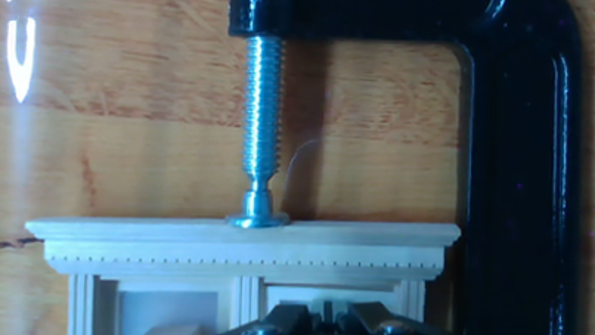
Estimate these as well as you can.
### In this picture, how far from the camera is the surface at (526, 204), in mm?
254 millimetres

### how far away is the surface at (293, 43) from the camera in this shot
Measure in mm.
266 millimetres

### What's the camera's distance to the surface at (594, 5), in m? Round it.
0.26 metres

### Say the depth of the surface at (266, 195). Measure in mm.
253 millimetres

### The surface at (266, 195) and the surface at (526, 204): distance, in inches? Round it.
4 inches

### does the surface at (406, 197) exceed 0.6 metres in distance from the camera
no

